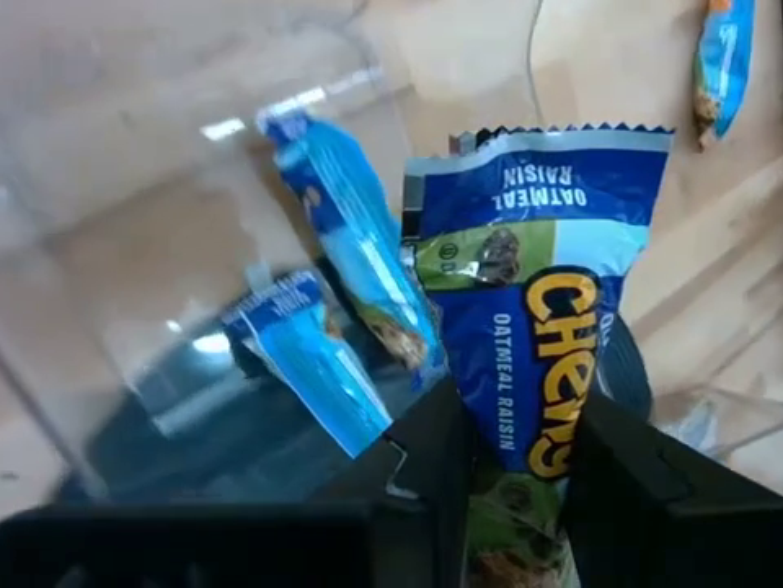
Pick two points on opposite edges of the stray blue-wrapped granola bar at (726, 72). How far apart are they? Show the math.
True size ≈ 3.5 cm
Endpoints: (695, 70), (748, 75)
Apparent size = √((748 − 695)² + (75 − 70)²) = 53 px
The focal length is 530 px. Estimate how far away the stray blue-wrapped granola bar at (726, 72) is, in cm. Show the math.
Depth = focal length × true size ÷ apparent size = 530 × 3.5 ÷ 53 = 35.0 cm
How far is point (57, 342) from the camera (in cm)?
18.9
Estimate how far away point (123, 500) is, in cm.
20.7
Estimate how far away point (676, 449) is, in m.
0.070
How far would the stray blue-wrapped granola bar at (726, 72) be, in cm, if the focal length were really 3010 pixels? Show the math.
Depth = focal length × true size ÷ apparent size = 3010 × 3.5 ÷ 53 = 198.8 cm
